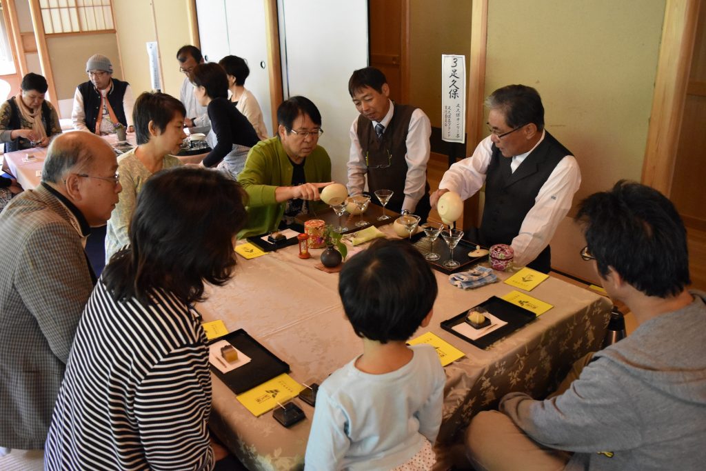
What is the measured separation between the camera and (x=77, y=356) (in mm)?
1149

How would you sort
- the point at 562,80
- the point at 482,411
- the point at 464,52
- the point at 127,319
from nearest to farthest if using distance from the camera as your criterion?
the point at 127,319, the point at 482,411, the point at 562,80, the point at 464,52

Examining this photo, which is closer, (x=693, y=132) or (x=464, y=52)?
(x=693, y=132)

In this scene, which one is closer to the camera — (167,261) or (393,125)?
(167,261)

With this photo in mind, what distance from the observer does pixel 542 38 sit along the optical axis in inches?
105

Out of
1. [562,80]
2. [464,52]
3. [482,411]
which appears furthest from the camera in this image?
[464,52]

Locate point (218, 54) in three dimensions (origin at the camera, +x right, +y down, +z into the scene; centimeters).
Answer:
(-148, -200, 585)

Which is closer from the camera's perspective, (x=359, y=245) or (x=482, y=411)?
(x=482, y=411)

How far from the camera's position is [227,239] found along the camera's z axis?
1099 mm

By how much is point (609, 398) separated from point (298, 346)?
81 cm

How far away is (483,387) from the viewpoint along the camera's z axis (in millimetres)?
1473

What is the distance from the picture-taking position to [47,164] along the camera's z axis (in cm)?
151

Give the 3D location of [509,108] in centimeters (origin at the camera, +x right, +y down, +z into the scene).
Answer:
(65, -53, 220)

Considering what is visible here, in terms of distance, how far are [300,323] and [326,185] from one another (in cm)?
79

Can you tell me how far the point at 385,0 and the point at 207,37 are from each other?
88.5 inches

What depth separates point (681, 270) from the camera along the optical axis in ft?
3.92

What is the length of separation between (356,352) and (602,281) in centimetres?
67

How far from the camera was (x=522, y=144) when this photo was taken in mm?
2268

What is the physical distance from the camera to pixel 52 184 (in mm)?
1519

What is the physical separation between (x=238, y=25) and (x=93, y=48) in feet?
9.91

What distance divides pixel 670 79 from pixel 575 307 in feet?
3.87

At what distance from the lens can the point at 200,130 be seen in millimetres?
4445

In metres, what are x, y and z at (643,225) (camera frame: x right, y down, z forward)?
(0.67, -0.02, 1.21)
